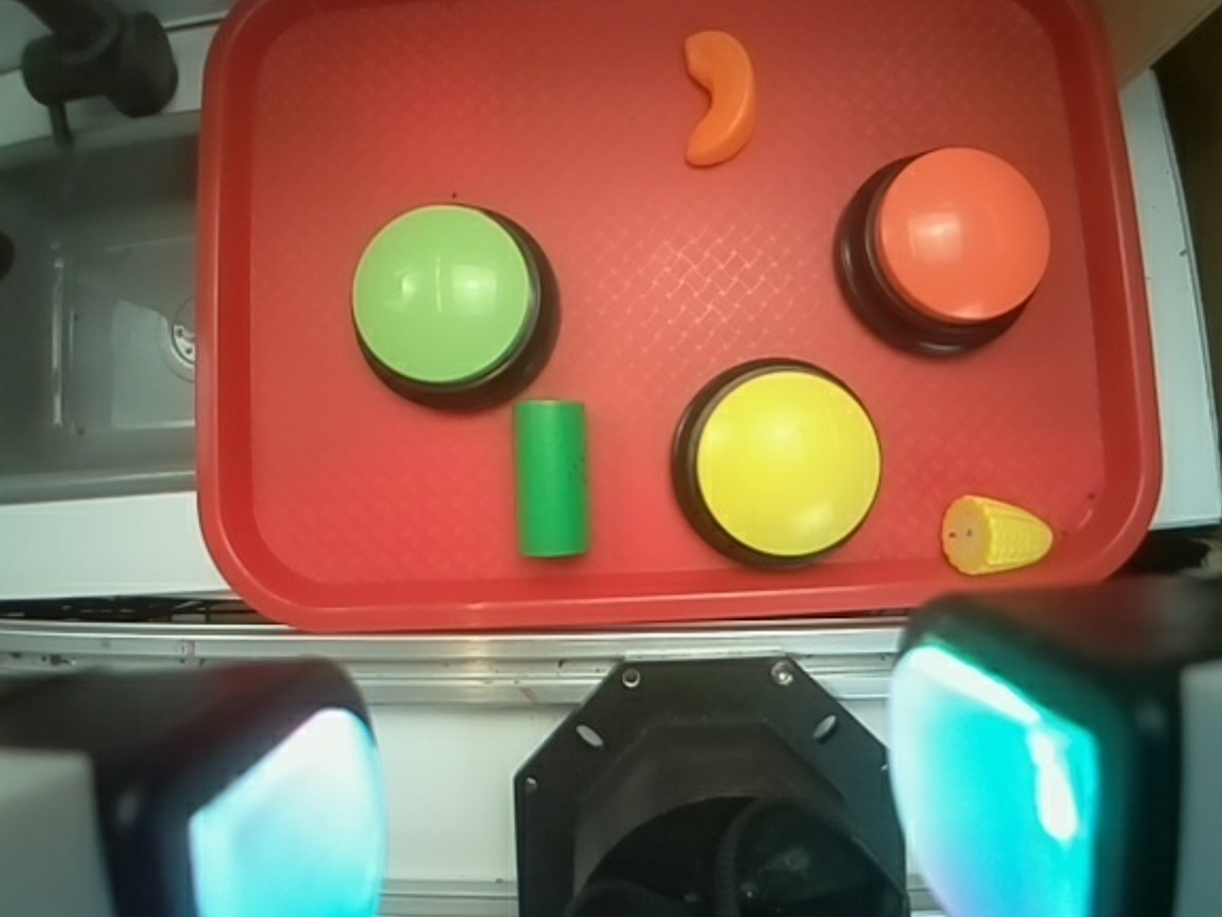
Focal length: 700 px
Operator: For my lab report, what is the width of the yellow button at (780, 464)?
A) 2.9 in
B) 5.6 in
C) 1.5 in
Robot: A
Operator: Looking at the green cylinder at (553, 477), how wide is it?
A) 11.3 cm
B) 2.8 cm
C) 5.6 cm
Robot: B
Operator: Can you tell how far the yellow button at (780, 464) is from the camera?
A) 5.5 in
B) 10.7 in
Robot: B
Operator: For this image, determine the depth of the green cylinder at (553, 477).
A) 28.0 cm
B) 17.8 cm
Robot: A
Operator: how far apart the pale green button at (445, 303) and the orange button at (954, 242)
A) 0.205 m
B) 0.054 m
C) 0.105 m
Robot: A
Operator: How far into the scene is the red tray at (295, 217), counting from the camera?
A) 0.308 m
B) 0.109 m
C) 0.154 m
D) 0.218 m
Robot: A
